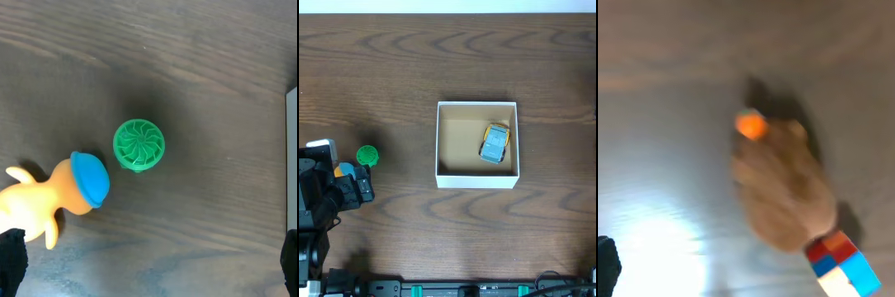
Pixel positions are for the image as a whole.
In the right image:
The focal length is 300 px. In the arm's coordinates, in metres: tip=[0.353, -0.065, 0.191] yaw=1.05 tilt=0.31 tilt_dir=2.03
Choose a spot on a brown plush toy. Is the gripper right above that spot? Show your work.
Brown plush toy: at (779, 186)
Going straight down, the gripper lands at: (718, 156)
Offset right in the picture ≈ 0.044 m
Offset up in the picture ≈ -0.012 m
Picture right, in the arm's axes = (cos(yaw), sin(yaw)) = (cos(1.05), sin(1.05)) = (0.498, 0.867)
Picture up, in the arm's axes = (-sin(yaw), cos(yaw)) = (-0.867, 0.498)
Move = offset right × picture right + offset up × picture up = 0.044 × (0.498, 0.867) + (-0.012) × (-0.867, 0.498) = (0.032, 0.032) m
Goal = tip + move = (0.353, -0.065) + (0.032, 0.032) = (0.385, -0.033) m
Length of the move = √(0.032² + 0.032²) = 0.045 m
Lined up (within 0.02 m)? 0.045 ≥ 0.02, so no
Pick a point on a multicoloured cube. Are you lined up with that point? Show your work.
Multicoloured cube: at (843, 267)
Going straight down, the gripper lands at: (718, 156)
Offset right in the picture ≈ 0.116 m
Offset up in the picture ≈ -0.103 m
Picture right, in the arm's axes = (cos(yaw), sin(yaw)) = (cos(1.05), sin(1.05)) = (0.498, 0.867)
Picture up, in the arm's axes = (-sin(yaw), cos(yaw)) = (-0.867, 0.498)
Move = offset right × picture right + offset up × picture up = 0.116 × (0.498, 0.867) + (-0.103) × (-0.867, 0.498) = (0.147, 0.049) m
Goal = tip + move = (0.353, -0.065) + (0.147, 0.049) = (0.500, -0.016) m
Length of the move = √(0.147² + 0.049²) = 0.155 m
Lined up (within 0.02 m)? 0.155 ≥ 0.02, so no
